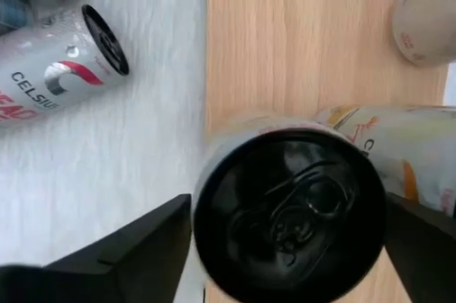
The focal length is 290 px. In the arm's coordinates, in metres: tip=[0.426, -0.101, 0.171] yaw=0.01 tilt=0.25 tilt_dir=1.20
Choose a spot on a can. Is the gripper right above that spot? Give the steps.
Can: pixel (289, 218)
Where the gripper would land: (284, 211)
Gap right in the picture ≈ -0.001 m
Gap up in the picture ≈ 0.003 m
Picture right, in the arm's axes = (cos(yaw), sin(yaw)) = (cos(0.01), sin(0.01)) = (1.000, 0.010)
Picture up, in the arm's axes = (-sin(yaw), cos(yaw)) = (-0.010, 1.000)
Move = gap right · picture right + gap up · picture up = -0.001 · (1.000, 0.010) + 0.003 · (-0.010, 1.000) = (-0.001, 0.003) m
Target = tip + move = (0.426, -0.101) + (-0.001, 0.003) = (0.425, -0.098) m
Length of the move = √((-0.001)² + 0.003²) = 0.003 m
Lined up (within 0.02 m)? 0.003 < 0.02, so yes
